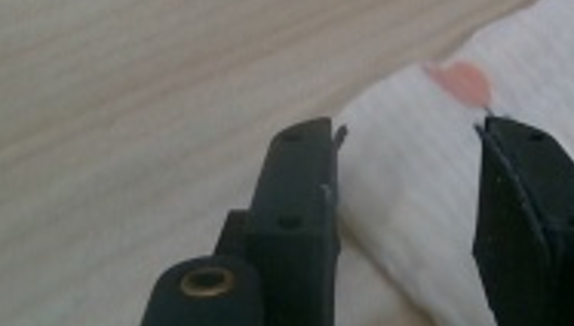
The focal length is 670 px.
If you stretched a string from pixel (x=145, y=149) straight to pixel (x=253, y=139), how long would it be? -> 21mm
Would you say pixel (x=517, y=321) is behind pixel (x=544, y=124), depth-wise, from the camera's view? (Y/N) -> N
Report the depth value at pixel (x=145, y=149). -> 134mm
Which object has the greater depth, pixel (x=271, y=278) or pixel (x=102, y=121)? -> pixel (x=102, y=121)
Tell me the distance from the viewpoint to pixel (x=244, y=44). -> 149mm
